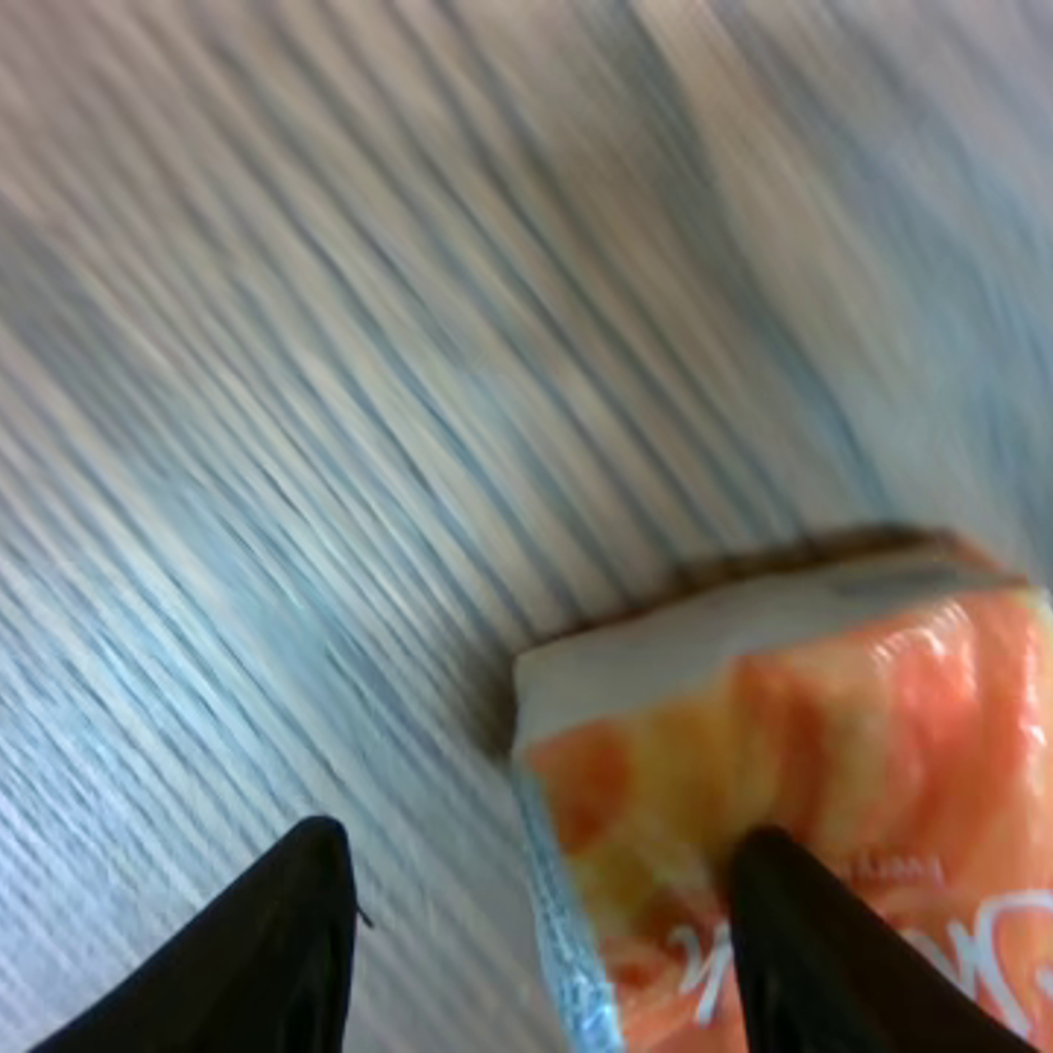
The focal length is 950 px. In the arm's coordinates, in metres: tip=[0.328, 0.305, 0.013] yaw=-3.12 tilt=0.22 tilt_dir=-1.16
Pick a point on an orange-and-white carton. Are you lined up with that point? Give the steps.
Orange-and-white carton: at (823, 791)
Going straight down, the gripper lands at: (548, 871)
Error right in the image ≈ 0.026 m
Error up in the image ≈ 0.009 m
Image right, in the arm's axes = (cos(yaw), sin(yaw)) = (cos(-3.12), sin(-3.12)) = (-1.000, -0.022)
Image up, in the arm's axes = (-sin(yaw), cos(yaw)) = (0.022, -1.000)
Move = error right * image right + error up * image up = 0.026 * (-1.000, -0.022) + 0.009 * (0.022, -1.000) = (-0.026, -0.010) m
Goal = tip + move = (0.328, 0.305) + (-0.026, -0.010) = (0.302, 0.295) m
Length of the move = sqrt((-0.026)^2 + (-0.010)^2) = 0.028 m
Lined up (within 0.02 m)? 0.028 >= 0.02, so no
